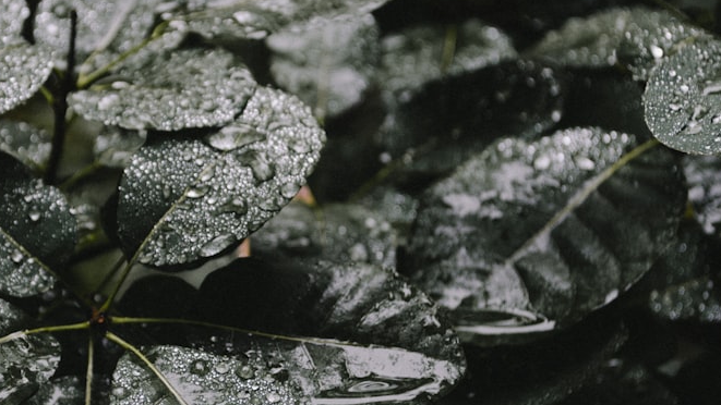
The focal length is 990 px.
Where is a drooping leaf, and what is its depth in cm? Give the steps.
Pixel: (544, 229)
Endpoints: (411, 279), (680, 176)
Size in the image = √((680 - 411)² + (279 - 176)²) = 288 px
True size ≈ 5.8 cm
Distance = focal length · true size / size in the image = 990 · 5.8 / 288 = 19.9 cm
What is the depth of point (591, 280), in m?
0.192
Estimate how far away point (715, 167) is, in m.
0.207
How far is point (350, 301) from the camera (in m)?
0.181
